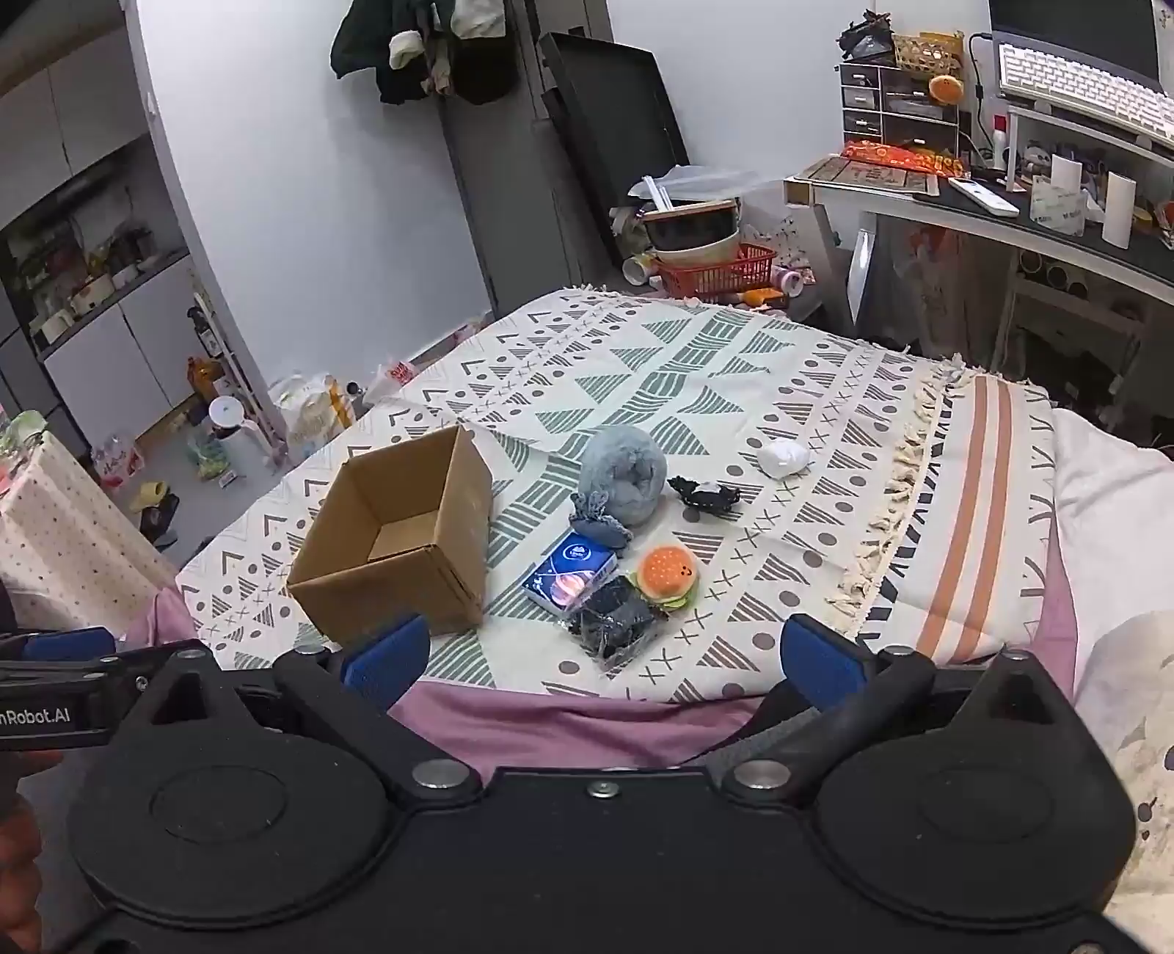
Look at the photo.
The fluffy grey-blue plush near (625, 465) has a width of 79 millimeters.
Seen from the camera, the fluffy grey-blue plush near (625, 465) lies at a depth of 471 millimeters.
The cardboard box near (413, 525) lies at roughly 584 millimeters from the camera.
